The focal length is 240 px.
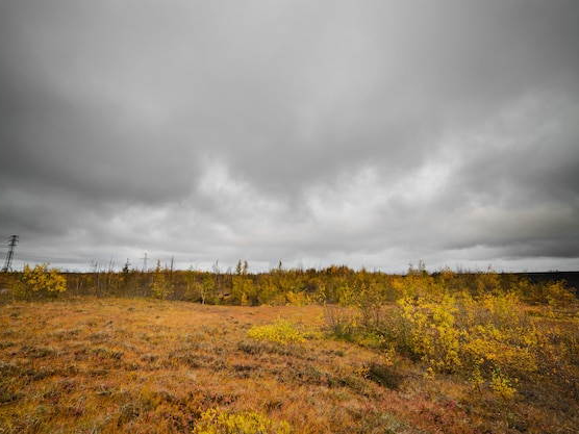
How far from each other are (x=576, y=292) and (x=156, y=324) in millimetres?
87031

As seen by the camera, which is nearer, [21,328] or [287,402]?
[287,402]

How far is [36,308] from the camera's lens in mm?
23256

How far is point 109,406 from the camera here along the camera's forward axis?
21.5 ft

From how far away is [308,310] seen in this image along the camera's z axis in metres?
35.8

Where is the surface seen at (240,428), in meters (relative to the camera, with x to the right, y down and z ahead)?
(-1.19, 4.98, 5.47)

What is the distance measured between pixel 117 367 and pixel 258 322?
55.1ft

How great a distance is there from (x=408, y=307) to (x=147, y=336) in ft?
53.5

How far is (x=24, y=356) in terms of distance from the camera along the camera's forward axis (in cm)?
965

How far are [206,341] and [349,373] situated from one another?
29.7ft

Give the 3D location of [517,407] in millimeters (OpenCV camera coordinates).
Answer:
(8439, 7190, 9315)

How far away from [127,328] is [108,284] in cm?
4582

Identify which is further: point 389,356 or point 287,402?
point 389,356

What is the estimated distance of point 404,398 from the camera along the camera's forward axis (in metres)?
9.90

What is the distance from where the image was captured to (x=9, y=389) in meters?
6.79

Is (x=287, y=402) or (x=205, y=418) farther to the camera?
(x=287, y=402)

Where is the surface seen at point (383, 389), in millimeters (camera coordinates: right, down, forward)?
(4066, 7663, 10624)

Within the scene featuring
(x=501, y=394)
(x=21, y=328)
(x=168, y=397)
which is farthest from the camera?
(x=21, y=328)

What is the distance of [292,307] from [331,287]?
51.0ft

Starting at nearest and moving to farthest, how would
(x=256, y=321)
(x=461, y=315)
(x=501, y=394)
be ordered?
(x=501, y=394), (x=461, y=315), (x=256, y=321)

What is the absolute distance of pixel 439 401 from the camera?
31.7 feet

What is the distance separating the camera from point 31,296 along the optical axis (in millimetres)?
30610

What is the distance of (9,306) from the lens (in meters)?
23.7
